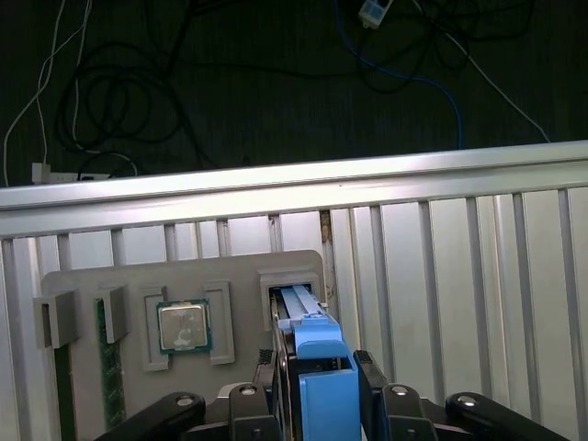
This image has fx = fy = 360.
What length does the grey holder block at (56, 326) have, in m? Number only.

0.035

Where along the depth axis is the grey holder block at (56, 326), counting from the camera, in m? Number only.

0.240

